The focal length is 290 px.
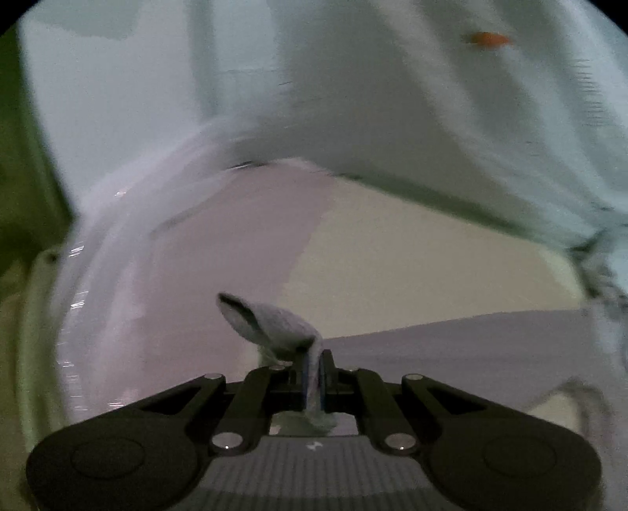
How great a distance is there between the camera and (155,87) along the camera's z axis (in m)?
0.306

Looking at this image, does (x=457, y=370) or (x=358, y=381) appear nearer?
(x=358, y=381)

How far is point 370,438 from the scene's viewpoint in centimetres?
5.9

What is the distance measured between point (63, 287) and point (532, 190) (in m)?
0.693

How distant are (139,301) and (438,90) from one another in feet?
1.577

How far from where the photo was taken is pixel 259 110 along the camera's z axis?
42.1cm

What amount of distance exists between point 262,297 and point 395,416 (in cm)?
25.5

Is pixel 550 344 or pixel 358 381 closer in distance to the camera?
pixel 358 381

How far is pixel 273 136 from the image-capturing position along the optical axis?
0.459 m

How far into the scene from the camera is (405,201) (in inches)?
18.31

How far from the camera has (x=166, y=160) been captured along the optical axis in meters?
0.362

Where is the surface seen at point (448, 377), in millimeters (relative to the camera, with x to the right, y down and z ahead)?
(141, 107, 263)

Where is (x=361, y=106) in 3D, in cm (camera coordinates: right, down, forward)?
(7.6, -25.8, 39.1)

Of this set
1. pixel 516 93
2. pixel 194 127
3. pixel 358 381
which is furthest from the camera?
pixel 194 127

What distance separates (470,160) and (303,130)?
0.282 meters

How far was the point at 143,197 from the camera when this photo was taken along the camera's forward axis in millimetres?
331

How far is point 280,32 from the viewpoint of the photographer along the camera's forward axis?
322 millimetres
